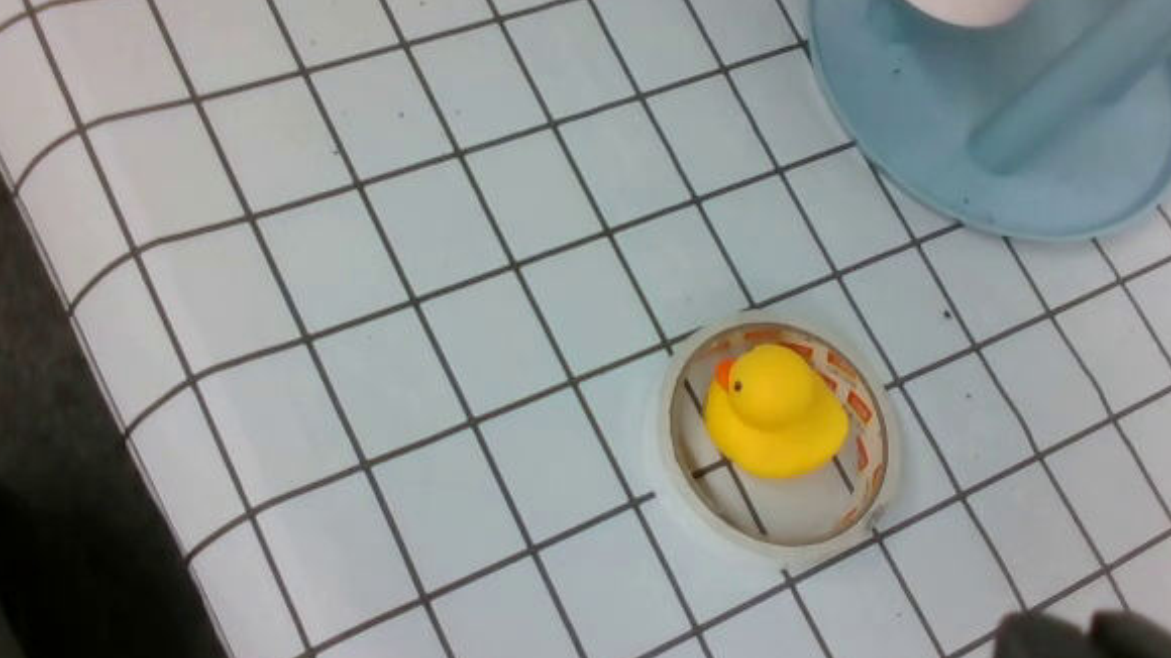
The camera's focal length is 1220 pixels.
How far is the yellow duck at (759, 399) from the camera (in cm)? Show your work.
Real size ≈ 4.9 cm
Edges: (732, 360), (810, 470)
Size in the image = √((810 − 732)² + (470 − 360)²) = 135 px
Depth = focal length × real size ÷ size in the image = 1220 × 4.9 ÷ 135 = 44.3 cm
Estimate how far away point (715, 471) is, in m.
0.435
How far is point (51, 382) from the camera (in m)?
1.139
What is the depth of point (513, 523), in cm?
41.2
